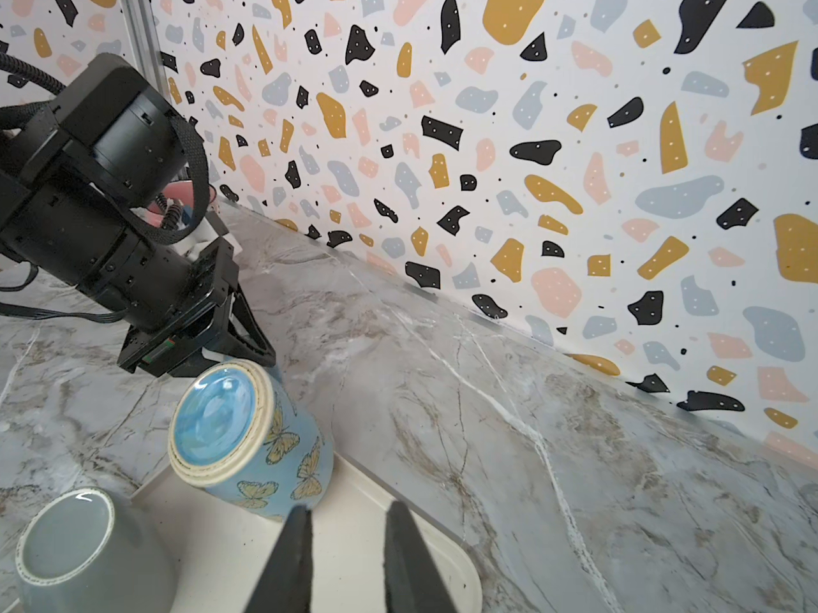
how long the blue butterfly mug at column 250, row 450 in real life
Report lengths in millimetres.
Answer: Around 124 mm, longest side.
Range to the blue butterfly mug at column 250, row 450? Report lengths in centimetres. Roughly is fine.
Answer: About 26 cm.
